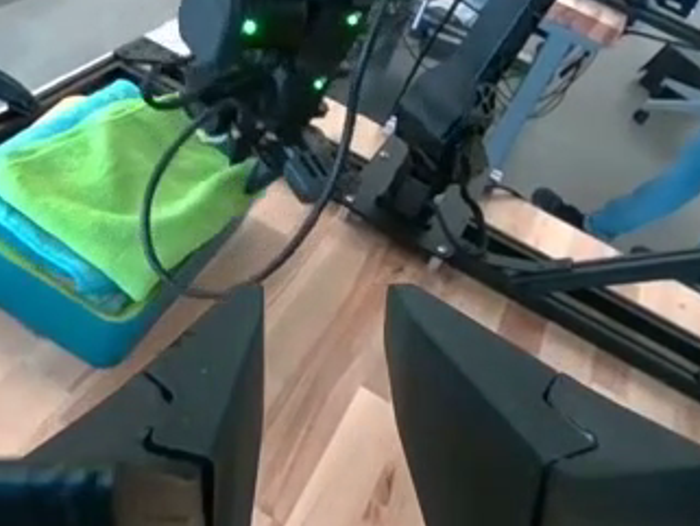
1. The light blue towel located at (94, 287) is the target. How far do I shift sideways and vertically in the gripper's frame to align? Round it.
Shift 14 centimeters left and 18 centimeters down.
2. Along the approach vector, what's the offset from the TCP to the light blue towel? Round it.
About 36 centimeters.
